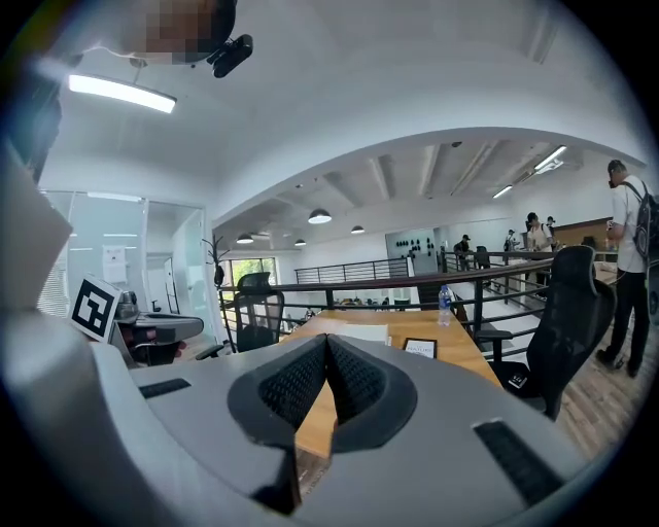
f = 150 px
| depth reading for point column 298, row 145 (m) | 1.53 |
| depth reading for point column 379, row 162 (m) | 3.74 |
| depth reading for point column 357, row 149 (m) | 1.23 |
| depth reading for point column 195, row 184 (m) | 2.03 |
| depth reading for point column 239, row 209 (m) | 2.14 |
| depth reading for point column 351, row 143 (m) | 1.25 |
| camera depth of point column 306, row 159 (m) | 1.47 |
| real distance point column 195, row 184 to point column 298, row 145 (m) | 2.03 |
